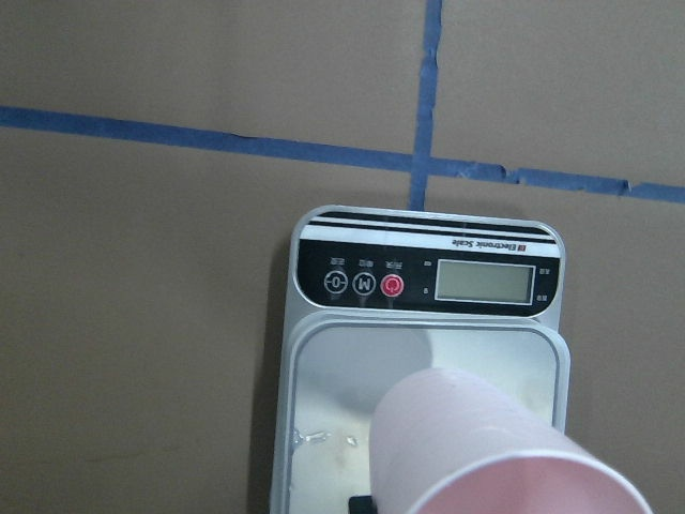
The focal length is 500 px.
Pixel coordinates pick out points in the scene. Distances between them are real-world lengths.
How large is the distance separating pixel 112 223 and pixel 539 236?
0.22 m

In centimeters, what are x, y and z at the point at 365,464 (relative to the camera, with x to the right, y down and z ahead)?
(1.1, 10.1, 24.5)

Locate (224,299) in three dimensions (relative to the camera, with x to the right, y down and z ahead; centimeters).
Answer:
(-6.3, 2.1, 26.3)

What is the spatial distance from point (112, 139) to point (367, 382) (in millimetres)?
176

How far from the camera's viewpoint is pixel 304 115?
0.866 ft

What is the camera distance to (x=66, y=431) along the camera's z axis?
255 millimetres

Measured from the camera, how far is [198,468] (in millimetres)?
266

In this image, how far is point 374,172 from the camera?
272 millimetres

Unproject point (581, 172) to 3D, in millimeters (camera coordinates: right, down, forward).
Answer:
(138, -51, 289)

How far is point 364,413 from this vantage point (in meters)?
0.24

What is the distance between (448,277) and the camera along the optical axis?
261 mm

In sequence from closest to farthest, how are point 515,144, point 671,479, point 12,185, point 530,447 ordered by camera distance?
point 530,447
point 12,185
point 515,144
point 671,479

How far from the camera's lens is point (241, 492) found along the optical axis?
0.886 feet

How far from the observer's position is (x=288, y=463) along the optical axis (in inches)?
9.43

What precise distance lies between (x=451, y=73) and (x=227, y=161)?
0.13 metres

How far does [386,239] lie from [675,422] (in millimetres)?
221

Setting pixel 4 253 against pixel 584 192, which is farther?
pixel 584 192

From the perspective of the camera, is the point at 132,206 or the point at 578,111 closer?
the point at 132,206

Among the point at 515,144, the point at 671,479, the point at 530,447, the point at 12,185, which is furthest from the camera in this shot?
the point at 671,479

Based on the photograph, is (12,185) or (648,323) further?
(648,323)

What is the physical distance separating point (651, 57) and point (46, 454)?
400mm

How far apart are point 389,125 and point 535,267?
0.11 m

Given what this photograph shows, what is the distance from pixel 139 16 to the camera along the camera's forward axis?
24.9cm
